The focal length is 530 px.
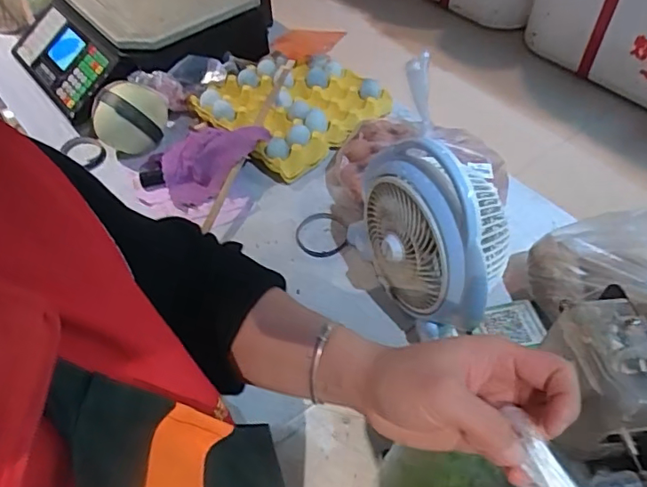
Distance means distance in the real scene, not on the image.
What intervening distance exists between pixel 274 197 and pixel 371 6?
214.9 centimetres

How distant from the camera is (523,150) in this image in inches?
86.98

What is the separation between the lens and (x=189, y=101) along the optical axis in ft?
3.275

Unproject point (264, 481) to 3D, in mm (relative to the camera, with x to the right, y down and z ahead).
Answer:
(-37, 150, 337)

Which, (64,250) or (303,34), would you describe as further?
(303,34)

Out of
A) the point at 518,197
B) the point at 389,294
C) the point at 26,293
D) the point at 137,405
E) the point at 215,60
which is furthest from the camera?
the point at 215,60

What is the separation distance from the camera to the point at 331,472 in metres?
0.635

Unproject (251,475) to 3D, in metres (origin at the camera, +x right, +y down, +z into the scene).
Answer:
(-0.044, 0.140, 0.322)

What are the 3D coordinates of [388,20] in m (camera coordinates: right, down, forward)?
(0.326, -1.114, 2.657)

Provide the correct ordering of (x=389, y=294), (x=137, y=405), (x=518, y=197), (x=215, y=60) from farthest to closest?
(x=215, y=60) > (x=518, y=197) > (x=389, y=294) > (x=137, y=405)

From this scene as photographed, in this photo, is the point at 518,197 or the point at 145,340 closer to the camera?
the point at 145,340

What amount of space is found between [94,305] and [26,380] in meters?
0.045

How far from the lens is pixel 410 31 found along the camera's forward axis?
2.598 m

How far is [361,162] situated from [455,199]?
29.0cm

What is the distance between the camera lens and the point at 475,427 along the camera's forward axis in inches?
11.17

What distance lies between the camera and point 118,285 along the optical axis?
0.254m

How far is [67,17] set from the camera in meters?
1.043

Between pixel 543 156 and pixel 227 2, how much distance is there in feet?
5.211

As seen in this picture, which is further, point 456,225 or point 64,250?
point 456,225

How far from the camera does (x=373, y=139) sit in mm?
887

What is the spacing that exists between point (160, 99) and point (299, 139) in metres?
0.261

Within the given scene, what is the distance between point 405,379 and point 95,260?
0.176 m

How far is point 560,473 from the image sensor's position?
28.3cm
